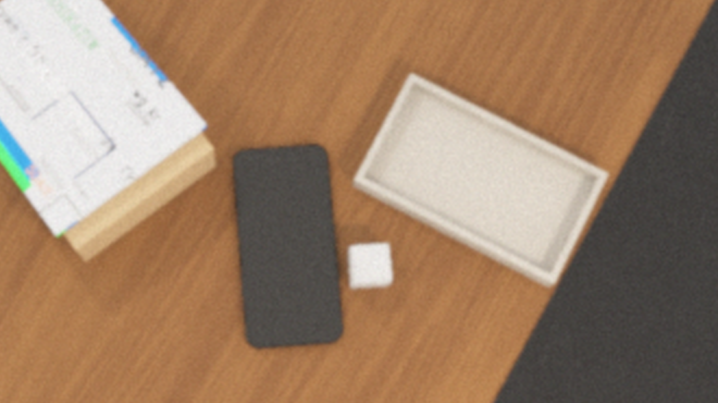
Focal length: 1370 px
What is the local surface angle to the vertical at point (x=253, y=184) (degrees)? 90
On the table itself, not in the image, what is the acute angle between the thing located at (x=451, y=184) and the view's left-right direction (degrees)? 27
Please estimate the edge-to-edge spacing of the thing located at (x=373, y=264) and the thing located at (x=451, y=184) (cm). 3.3
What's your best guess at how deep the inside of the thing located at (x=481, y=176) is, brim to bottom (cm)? 1.6
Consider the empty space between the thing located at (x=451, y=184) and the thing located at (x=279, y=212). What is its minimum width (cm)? 1.7
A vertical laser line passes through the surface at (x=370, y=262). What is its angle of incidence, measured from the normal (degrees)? 0
